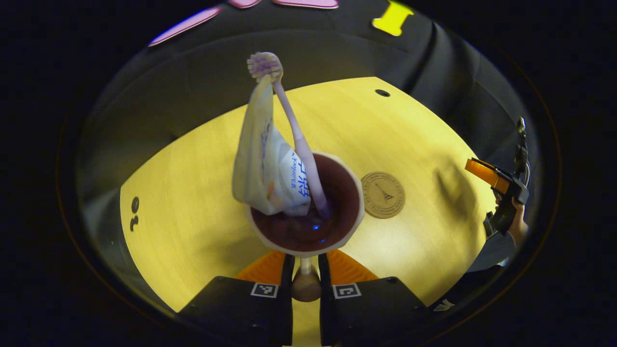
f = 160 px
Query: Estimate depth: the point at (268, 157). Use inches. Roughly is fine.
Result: 3
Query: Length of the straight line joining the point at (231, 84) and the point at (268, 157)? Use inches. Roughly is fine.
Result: 12
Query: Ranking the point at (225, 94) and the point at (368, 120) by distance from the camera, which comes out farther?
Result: point at (368, 120)
